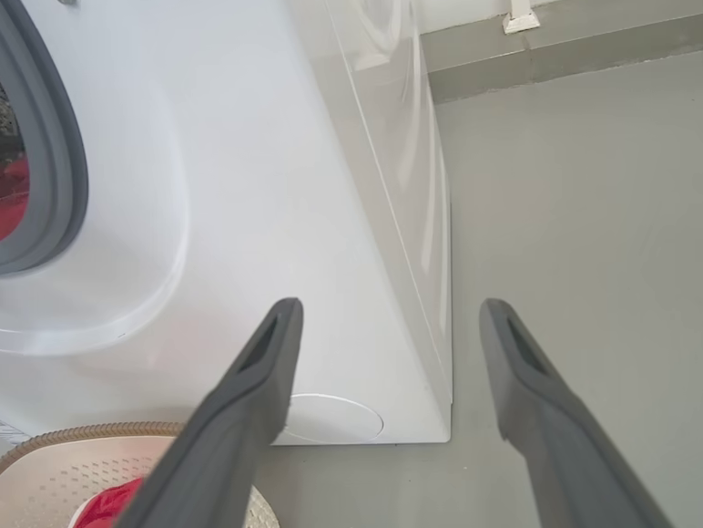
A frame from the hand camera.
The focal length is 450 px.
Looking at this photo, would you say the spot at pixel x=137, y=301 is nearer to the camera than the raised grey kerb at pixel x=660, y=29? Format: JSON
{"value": true}

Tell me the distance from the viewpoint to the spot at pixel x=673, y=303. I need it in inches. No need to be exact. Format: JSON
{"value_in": 18}

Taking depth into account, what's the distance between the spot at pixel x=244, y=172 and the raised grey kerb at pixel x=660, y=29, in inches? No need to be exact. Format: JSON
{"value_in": 34}

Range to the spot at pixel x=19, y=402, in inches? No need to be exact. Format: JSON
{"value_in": 19}

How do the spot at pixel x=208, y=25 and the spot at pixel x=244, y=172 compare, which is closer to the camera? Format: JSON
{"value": "spot at pixel x=208, y=25"}

